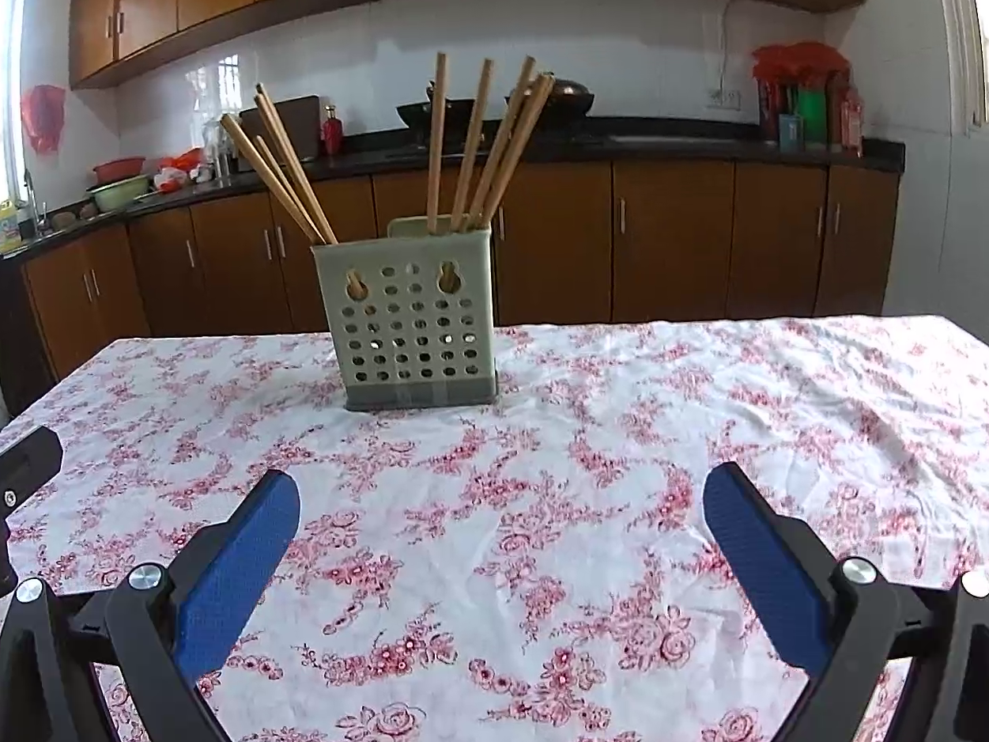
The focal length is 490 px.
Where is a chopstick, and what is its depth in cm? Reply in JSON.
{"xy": [466, 172], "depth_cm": 31.5}
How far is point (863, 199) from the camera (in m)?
1.379
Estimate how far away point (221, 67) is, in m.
1.828
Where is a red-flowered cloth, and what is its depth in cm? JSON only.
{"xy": [505, 632], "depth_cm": 20.4}
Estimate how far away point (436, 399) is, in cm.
39.7
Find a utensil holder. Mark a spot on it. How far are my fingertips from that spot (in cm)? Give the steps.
Where the fingertips would meet: pixel (507, 465), depth ≈ 12.9 cm
Utensil holder: pixel (413, 346), depth ≈ 37.7 cm
Ahead = object depth - fingertip depth = 37.7 - 12.9 = 24.8 cm
Right of the fingertips ≈ -7.1 cm
Down from the fingertips ≈ -2.4 cm
Total distance = sqrt(ahead^2 + right^2 + down^2) = sqrt(24.8^2 + (-7.1)^2 + (-2.4)^2) = 25.9 cm
